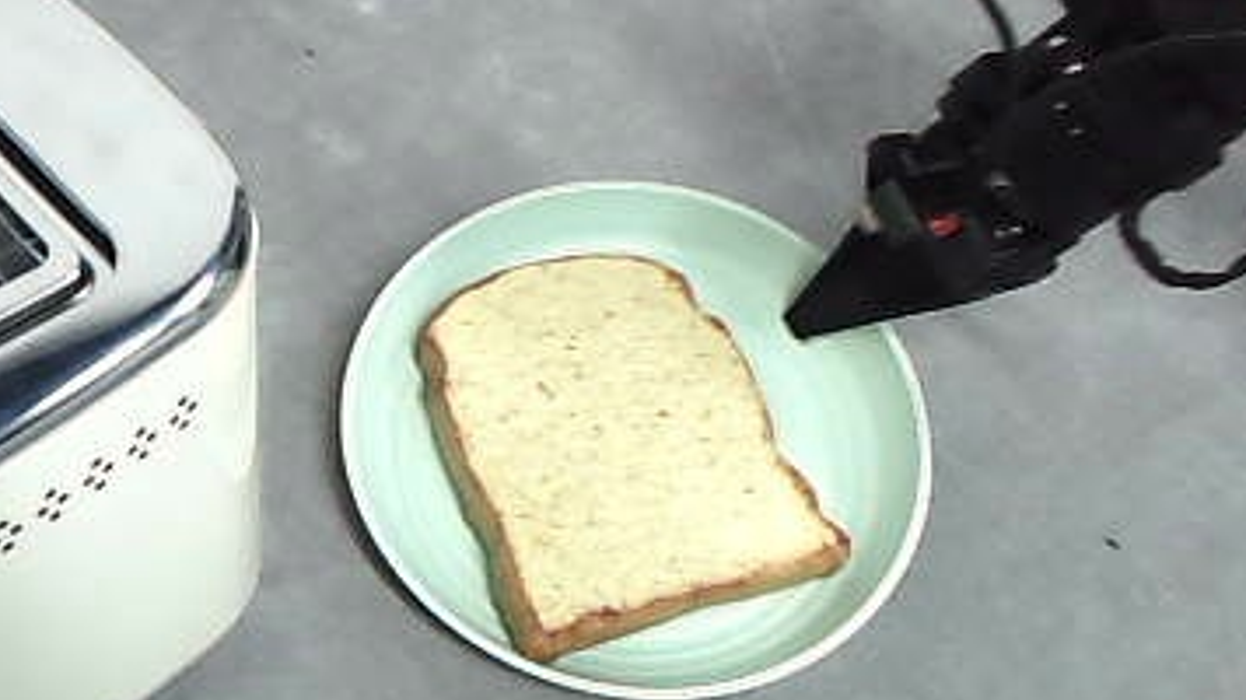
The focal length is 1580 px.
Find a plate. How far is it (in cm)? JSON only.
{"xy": [845, 390], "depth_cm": 59.5}
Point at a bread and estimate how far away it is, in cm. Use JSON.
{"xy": [635, 495], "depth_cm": 54.4}
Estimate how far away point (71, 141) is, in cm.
38.6
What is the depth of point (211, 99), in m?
0.667
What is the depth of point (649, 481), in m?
0.548
